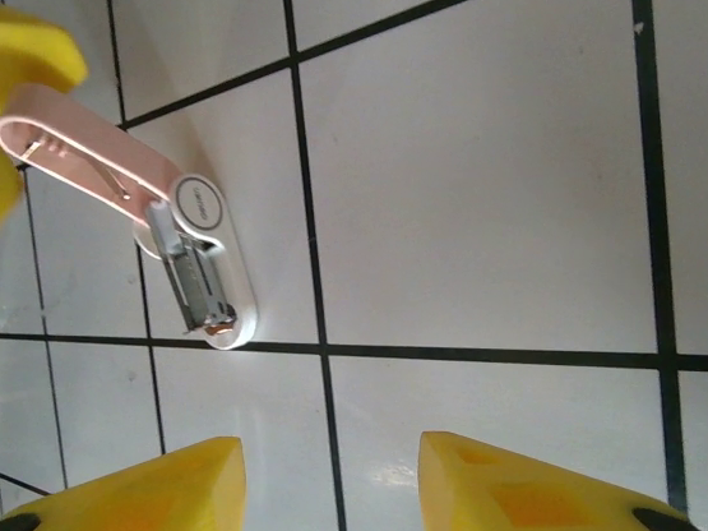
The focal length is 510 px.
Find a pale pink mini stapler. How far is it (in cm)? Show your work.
Location: (179, 211)
Endpoints: (27, 84), (257, 315)
Size in the image = sqrt((257 - 27)**2 + (315 - 84)**2) = 326 px
Real size ~ 10.7 cm
Distance = focal length * real size / size in the image = 510 * 10.7 / 326 = 16.7 cm
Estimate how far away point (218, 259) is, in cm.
18.8
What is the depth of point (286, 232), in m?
0.181
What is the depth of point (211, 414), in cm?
21.5
